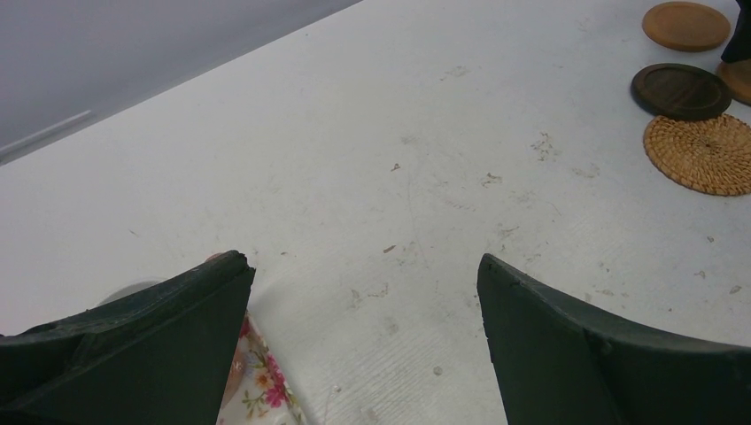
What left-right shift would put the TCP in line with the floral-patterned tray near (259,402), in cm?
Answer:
8.1 centimetres left
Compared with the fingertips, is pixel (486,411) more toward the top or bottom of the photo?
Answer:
Bottom
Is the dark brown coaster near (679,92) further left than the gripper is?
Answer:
Nope
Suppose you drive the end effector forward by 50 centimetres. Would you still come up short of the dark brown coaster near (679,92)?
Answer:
Nope
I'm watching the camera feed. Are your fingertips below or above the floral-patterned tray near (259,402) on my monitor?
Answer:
Above
